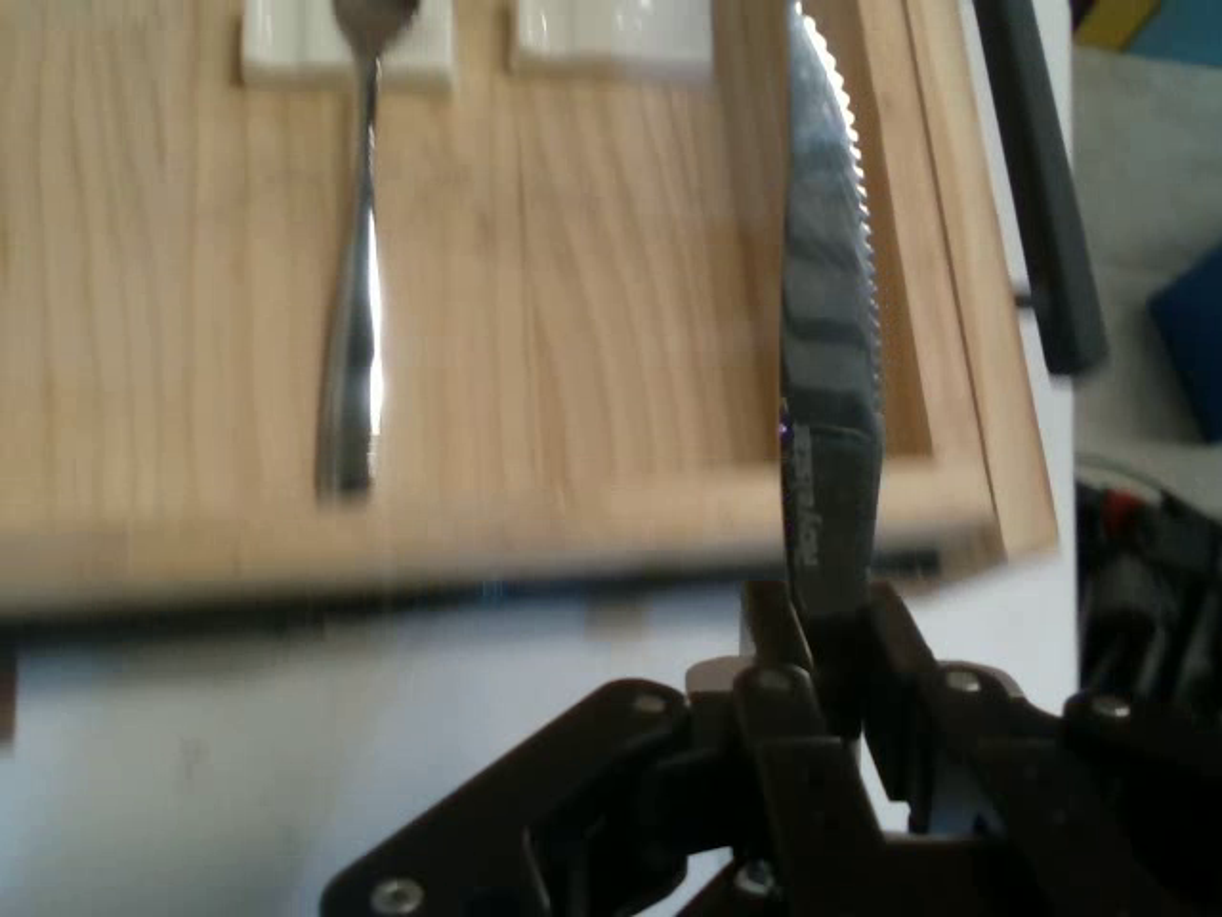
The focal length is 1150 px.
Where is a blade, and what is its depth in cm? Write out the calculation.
Location: (829, 314)
Opposite edges: (783, 311), (877, 311)
Apparent size = 877 - 783 = 94 px
Actual size ~ 1.4 cm
Distance = focal length * actual size / apparent size = 1150 * 1.4 / 94 = 17.1 cm
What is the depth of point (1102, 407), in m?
1.12
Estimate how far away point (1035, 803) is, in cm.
10.7
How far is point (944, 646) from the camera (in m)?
0.42
